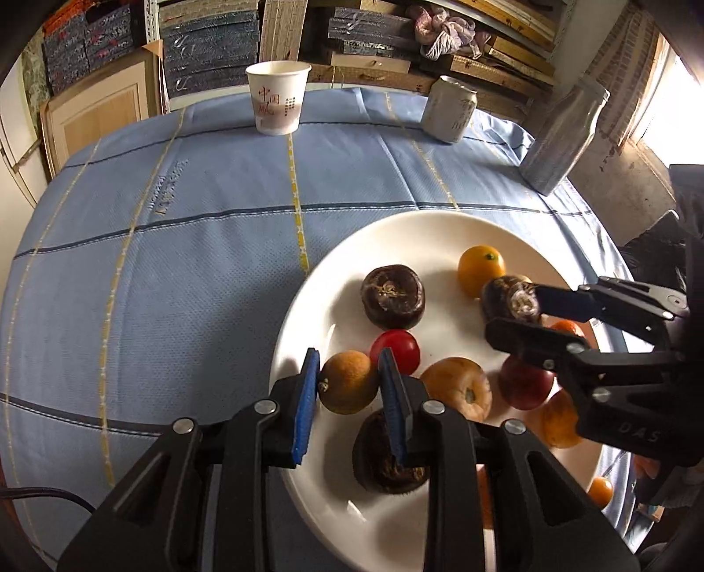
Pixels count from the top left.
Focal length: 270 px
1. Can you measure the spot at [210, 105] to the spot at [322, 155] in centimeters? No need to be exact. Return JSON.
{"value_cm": 22}
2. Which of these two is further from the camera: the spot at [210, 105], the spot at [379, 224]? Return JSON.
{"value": "spot at [210, 105]"}
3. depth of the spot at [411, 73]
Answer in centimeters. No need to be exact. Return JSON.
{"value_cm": 91}
